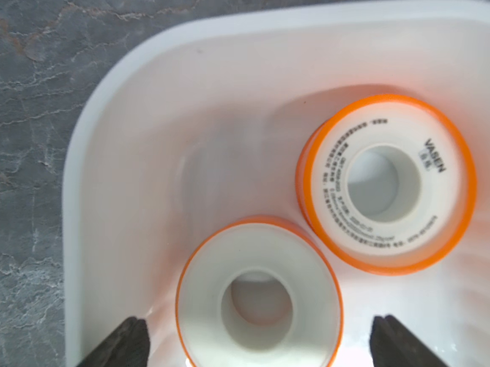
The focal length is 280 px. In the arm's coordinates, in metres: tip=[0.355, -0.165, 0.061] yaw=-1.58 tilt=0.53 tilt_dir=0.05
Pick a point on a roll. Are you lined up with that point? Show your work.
Roll: at (257, 254)
Where the gripper would land: (261, 291)
Offset right in the image ~ -0.001 m
Offset up in the image ~ 0.018 m
Image right, in the arm's axes = (cos(yaw), sin(yaw)) = (cos(-1.58), sin(-1.58)) = (-0.009, -1.000)
Image up, in the arm's axes = (-sin(yaw), cos(yaw)) = (1.000, -0.009)
Move = offset right * image right + offset up * image up = -0.001 * (-0.009, -1.000) + 0.018 * (1.000, -0.009) = (0.018, 0.001) m
Target = tip + move = (0.355, -0.165) + (0.018, 0.001) = (0.373, -0.164) m
Length of the move = sqrt(0.018**2 + 0.001**2) = 0.018 m
Lined up (within 0.02 m)? 0.018 < 0.02, so yes
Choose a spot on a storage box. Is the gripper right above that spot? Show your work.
Storage box: at (294, 21)
Where the gripper would land: (261, 291)
Offset right in the image ~ 0.011 m
Offset up in the image ~ 0.091 m
Image right, in the arm's axes = (cos(yaw), sin(yaw)) = (cos(-1.58), sin(-1.58)) = (-0.009, -1.000)
Image up, in the arm's axes = (-sin(yaw), cos(yaw)) = (1.000, -0.009)
Move = offset right * image right + offset up * image up = 0.011 * (-0.009, -1.000) + 0.091 * (1.000, -0.009) = (0.091, -0.012) m
Target = tip + move = (0.355, -0.165) + (0.091, -0.012) = (0.446, -0.177) m
Length of the move = sqrt(0.091**2 + (-0.012)**2) = 0.092 m
Lined up (within 0.02 m)? 0.092 >= 0.02, so no
